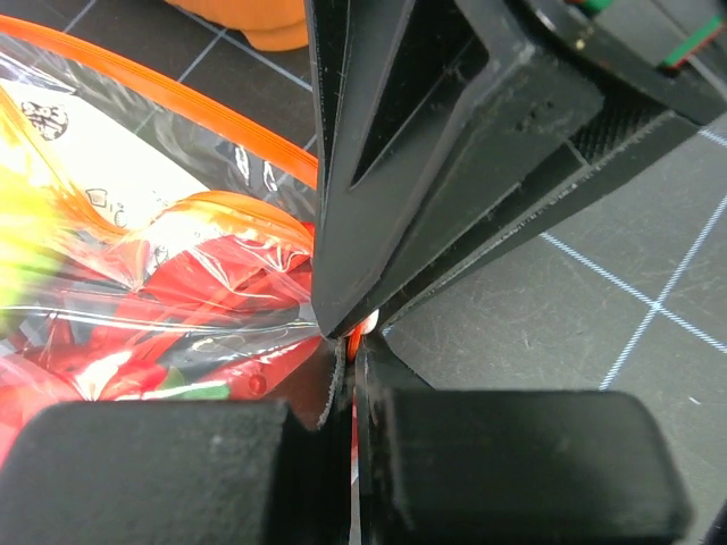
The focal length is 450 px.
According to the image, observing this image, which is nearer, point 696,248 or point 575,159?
point 575,159

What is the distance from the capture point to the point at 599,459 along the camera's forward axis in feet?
0.105

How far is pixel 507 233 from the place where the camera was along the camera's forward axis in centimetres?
9.2

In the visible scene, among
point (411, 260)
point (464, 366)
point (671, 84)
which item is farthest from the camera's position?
point (464, 366)

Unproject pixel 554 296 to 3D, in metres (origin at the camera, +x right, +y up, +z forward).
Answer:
(0.103, -0.012, 0.241)

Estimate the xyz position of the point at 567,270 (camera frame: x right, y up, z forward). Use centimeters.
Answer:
(11.1, 0.2, 24.4)

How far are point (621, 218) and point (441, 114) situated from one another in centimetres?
21.5

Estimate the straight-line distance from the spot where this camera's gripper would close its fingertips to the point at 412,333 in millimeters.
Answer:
101

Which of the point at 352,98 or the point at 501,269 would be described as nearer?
the point at 352,98

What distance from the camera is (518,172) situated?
0.069 m

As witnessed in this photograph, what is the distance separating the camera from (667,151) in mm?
84

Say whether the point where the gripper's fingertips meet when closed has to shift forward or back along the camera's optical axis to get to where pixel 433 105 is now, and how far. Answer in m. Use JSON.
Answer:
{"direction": "back", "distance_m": 0.071}

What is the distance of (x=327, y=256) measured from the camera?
106 mm

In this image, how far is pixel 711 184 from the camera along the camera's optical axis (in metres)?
0.246

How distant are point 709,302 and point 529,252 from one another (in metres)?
0.094

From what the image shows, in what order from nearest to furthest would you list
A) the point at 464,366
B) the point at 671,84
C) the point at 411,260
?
the point at 671,84 → the point at 411,260 → the point at 464,366

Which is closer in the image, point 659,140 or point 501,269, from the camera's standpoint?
point 659,140

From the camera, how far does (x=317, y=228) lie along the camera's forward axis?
109mm

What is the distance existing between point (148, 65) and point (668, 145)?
1.098ft

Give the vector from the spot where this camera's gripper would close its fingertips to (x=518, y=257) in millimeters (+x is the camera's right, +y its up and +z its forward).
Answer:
(89, 28, 99)

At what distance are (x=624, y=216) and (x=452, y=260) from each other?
19.8cm

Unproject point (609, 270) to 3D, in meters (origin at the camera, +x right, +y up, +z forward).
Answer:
(0.133, 0.002, 0.241)

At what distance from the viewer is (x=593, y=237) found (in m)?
0.247

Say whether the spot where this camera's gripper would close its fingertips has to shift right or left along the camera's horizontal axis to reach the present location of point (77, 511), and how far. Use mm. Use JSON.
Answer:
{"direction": "left", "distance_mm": 16}

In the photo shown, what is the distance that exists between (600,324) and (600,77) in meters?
0.207

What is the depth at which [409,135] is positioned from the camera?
0.271 ft
